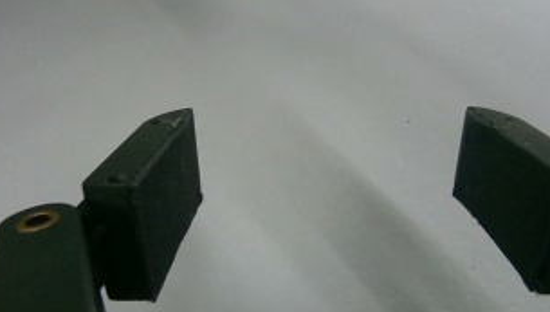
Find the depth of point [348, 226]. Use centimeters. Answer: 13.9 cm
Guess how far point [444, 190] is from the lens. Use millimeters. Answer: 138 mm
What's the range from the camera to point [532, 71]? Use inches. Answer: 6.1 in
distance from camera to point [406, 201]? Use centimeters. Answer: 13.9 cm
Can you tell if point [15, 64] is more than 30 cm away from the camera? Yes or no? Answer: no
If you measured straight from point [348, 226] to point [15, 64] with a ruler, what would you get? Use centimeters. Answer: 18.8 cm
